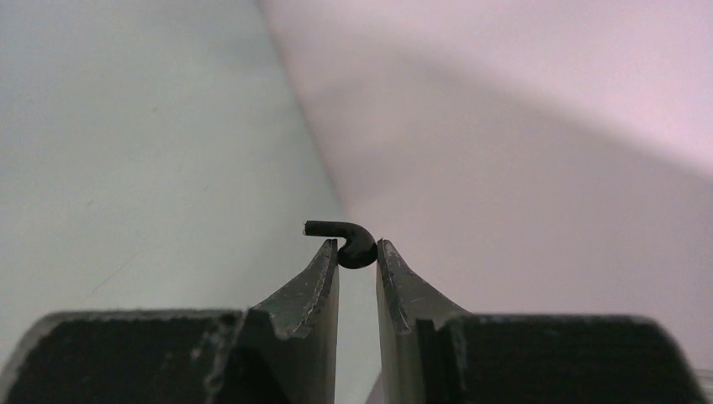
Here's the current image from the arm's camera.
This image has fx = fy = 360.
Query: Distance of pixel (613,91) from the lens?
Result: The camera is 43.5 cm from pixel (613,91).
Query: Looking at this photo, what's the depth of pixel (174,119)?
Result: 42.4 cm.
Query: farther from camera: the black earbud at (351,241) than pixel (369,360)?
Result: Nope
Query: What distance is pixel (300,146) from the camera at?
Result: Close to 60.5 cm.
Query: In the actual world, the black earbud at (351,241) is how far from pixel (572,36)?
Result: About 44.0 cm apart.
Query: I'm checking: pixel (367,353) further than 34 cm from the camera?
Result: Yep
